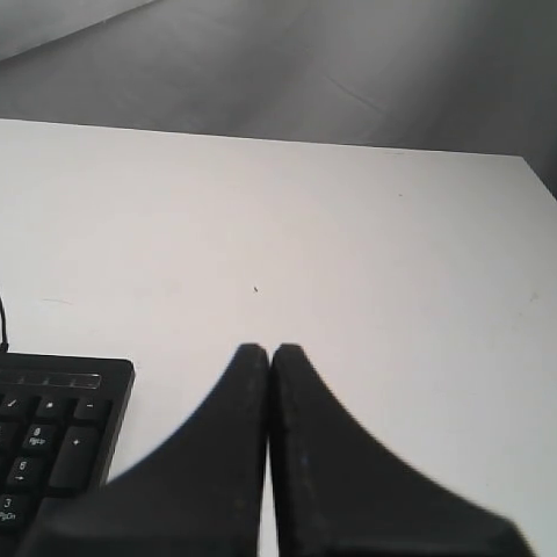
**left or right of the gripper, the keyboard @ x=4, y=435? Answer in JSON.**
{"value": "left"}

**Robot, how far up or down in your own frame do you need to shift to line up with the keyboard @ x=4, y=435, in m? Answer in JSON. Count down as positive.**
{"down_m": 0.110}

